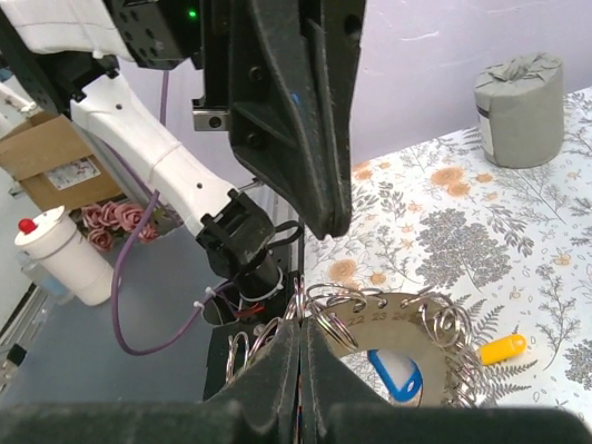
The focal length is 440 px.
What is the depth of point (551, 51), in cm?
69.4
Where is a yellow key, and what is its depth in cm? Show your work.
Location: (511, 345)
Edges: (480, 358), (525, 340)
Apparent span = √((525 - 480)² + (358 - 340)²) = 48 px
Actual span ≈ 4.4 cm
Distance from the camera = focal length × actual span / apparent span = 440 × 4.4 / 48 = 40.3 cm
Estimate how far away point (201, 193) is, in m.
0.498
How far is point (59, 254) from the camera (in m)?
0.687
